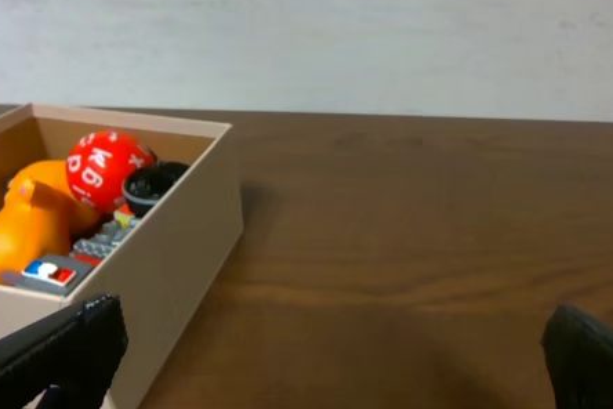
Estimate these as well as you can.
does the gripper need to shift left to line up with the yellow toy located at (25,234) yes
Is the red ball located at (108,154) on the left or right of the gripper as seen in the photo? left
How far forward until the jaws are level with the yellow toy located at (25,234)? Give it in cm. about 16.8 centimeters
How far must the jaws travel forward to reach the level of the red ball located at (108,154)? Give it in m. about 0.222 meters
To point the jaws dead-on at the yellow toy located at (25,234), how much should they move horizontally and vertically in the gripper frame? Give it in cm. left: 19.5 centimeters, down: 8.3 centimeters
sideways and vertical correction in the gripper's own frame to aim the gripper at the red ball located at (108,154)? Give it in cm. left: 16.0 centimeters, down: 5.0 centimeters
